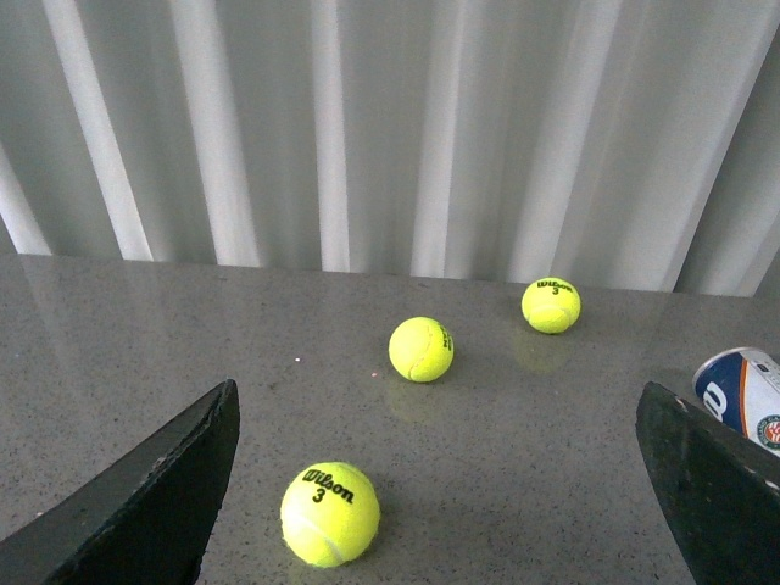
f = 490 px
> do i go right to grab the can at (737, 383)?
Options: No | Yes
Yes
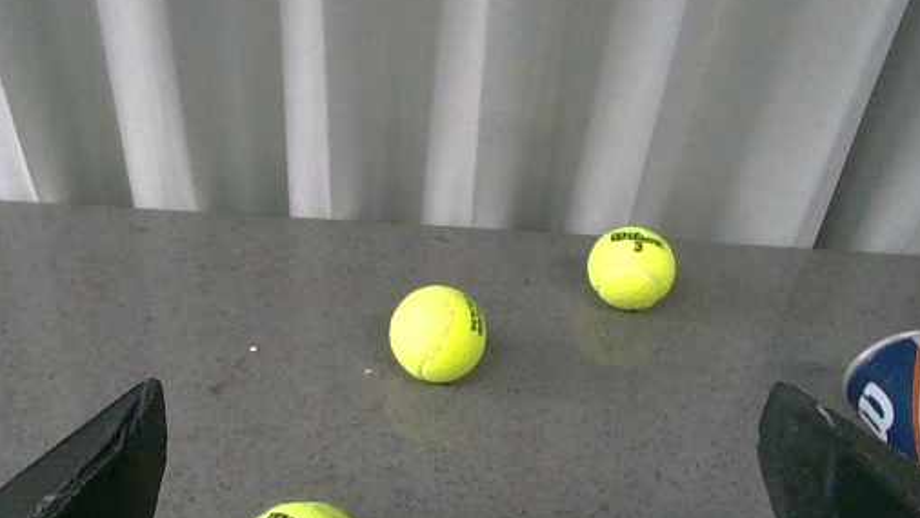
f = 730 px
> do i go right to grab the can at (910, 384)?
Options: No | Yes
Yes
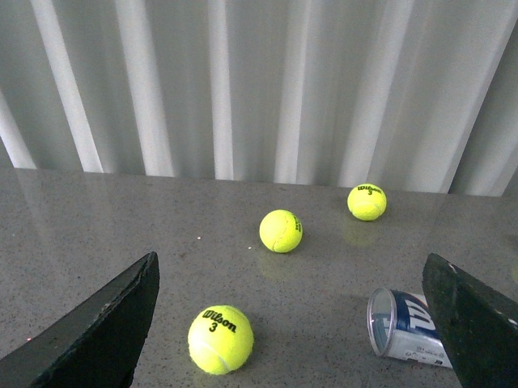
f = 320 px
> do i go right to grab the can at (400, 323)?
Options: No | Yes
Yes
